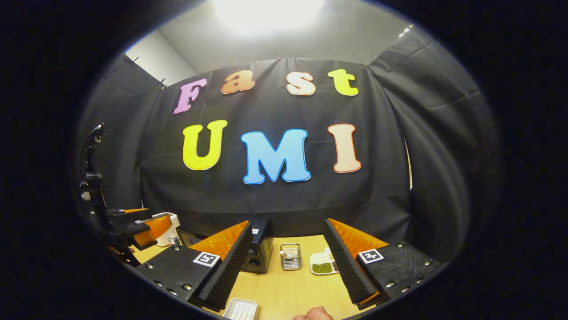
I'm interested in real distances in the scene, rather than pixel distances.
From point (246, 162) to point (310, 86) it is 621 millimetres.
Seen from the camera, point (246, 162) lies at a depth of 699 millimetres.
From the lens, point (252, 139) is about 702 millimetres away.
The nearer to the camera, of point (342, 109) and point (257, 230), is point (257, 230).
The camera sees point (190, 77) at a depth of 734 millimetres.
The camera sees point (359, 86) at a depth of 728 millimetres.
